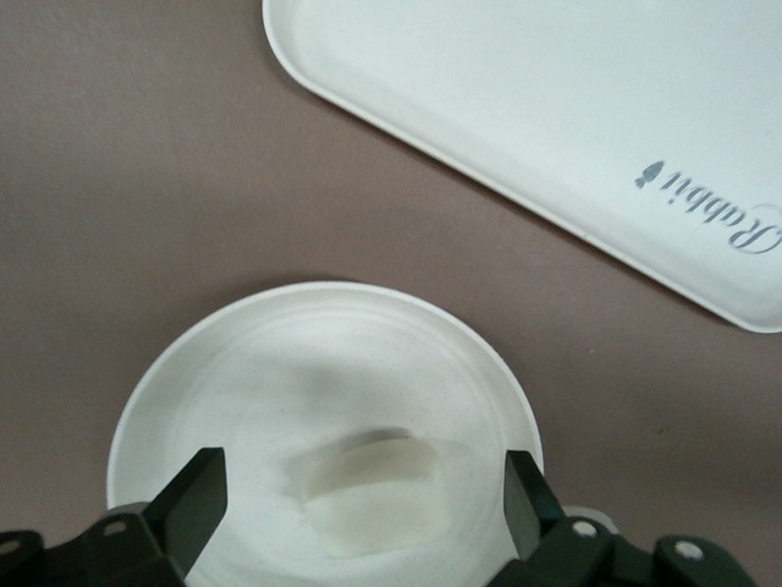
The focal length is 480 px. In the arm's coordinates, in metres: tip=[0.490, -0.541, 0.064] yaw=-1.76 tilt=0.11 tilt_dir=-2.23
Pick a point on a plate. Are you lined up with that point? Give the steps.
Plate: at (307, 355)
Where the gripper would land: (360, 405)
Offset right in the picture ~ -0.024 m
Offset up in the picture ~ 0.027 m
Picture right, in the arm's axes = (cos(yaw), sin(yaw)) = (cos(-1.76), sin(-1.76)) = (-0.188, -0.982)
Picture up, in the arm's axes = (-sin(yaw), cos(yaw)) = (0.982, -0.188)
Move = offset right * picture right + offset up * picture up = -0.024 * (-0.188, -0.982) + 0.027 * (0.982, -0.188) = (0.031, 0.018) m
Goal = tip + move = (0.490, -0.541) + (0.031, 0.018) = (0.521, -0.523) m
Distance to move = sqrt(0.031**2 + 0.018**2) = 0.036 m
Lined up (within 0.02 m)? 0.036 >= 0.02, so no
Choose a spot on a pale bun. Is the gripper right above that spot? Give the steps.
Pale bun: at (373, 495)
Where the gripper would land: (360, 405)
Offset right in the picture ~ 0.005 m
Offset up in the picture ~ -0.047 m
Picture right, in the arm's axes = (cos(yaw), sin(yaw)) = (cos(-1.76), sin(-1.76)) = (-0.188, -0.982)
Picture up, in the arm's axes = (-sin(yaw), cos(yaw)) = (0.982, -0.188)
Move = offset right * picture right + offset up * picture up = 0.005 * (-0.188, -0.982) + (-0.047) * (0.982, -0.188) = (-0.047, 0.004) m
Goal = tip + move = (0.490, -0.541) + (-0.047, 0.004) = (0.443, -0.537) m
Distance to move = sqrt((-0.047)**2 + 0.004**2) = 0.047 m
Lined up (within 0.02 m)? 0.047 >= 0.02, so no
